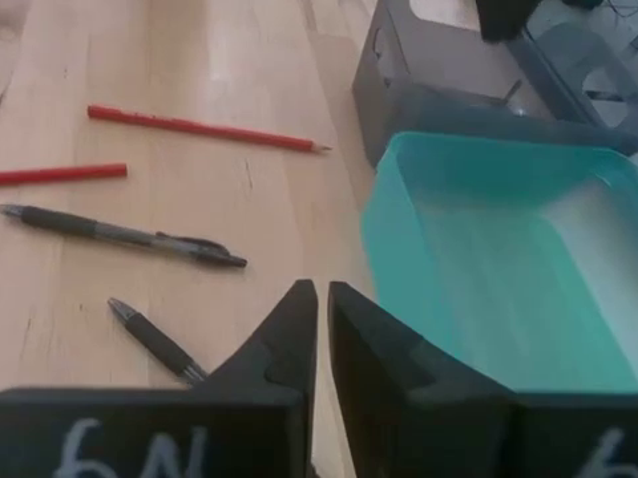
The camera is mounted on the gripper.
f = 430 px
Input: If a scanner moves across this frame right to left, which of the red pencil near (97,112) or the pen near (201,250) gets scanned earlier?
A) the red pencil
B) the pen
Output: B)
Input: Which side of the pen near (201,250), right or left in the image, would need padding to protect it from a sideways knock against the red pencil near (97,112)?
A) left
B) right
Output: A)
